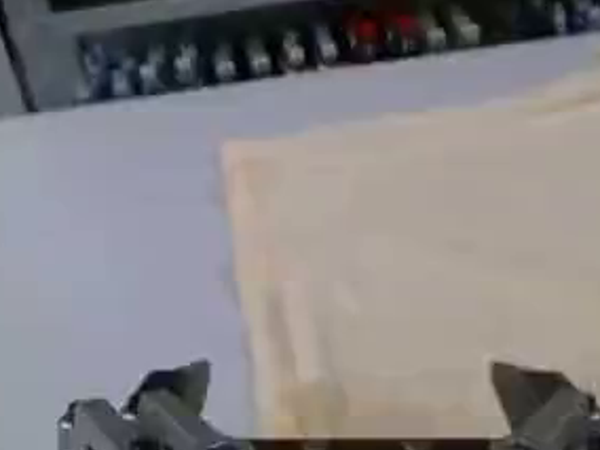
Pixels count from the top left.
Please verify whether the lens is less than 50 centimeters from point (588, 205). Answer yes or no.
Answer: Yes.
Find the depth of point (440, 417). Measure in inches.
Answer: 11.0 inches.
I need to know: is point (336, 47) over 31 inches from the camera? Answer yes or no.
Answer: Yes.
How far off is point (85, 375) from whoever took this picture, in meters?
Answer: 0.335 meters.
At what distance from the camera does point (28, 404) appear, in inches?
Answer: 12.7 inches.
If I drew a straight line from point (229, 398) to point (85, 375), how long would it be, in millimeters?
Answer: 76 millimeters.
